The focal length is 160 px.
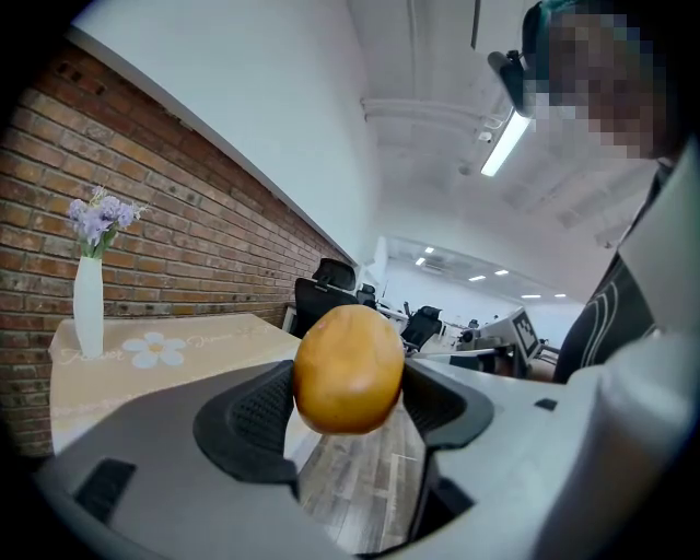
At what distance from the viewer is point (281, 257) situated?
46.90 inches

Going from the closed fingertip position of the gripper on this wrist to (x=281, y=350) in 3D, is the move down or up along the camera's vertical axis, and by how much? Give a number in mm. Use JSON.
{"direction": "down", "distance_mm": 213}

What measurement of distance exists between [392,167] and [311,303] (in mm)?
2742

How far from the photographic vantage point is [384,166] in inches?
101.35

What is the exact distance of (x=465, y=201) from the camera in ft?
8.797

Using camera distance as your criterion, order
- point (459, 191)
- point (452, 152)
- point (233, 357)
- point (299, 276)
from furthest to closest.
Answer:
point (459, 191) → point (452, 152) → point (299, 276) → point (233, 357)

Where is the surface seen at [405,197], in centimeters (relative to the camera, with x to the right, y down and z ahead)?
(104.9, -161.6, 291.5)

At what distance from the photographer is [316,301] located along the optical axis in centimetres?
117.1

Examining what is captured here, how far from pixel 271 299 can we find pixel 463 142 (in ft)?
9.235

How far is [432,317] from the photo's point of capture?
202.0 cm

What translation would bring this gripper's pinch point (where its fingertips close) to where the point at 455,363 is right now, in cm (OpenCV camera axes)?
(10.6, 3.7, 4.2)

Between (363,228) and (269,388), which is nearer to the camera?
(269,388)

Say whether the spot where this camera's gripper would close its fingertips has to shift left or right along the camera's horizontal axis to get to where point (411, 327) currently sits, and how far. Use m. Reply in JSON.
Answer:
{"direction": "right", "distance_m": 0.845}

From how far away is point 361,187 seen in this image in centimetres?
196.7

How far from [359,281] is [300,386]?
3158 millimetres

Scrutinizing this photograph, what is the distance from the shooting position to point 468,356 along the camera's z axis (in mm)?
149

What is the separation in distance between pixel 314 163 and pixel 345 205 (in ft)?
2.344

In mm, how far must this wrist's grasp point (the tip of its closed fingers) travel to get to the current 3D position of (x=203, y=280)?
909

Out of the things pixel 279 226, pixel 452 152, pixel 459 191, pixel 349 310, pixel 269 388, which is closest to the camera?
pixel 269 388

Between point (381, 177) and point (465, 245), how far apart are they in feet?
6.482

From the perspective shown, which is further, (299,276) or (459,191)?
(459,191)

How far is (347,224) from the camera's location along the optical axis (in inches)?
74.28

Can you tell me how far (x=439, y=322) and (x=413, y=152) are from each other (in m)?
2.462

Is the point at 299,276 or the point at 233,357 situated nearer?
the point at 233,357

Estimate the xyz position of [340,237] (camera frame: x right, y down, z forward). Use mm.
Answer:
(-114, -485, 1823)

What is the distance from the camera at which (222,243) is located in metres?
0.708

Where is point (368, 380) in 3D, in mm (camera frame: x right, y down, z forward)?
(8, 44, 66)
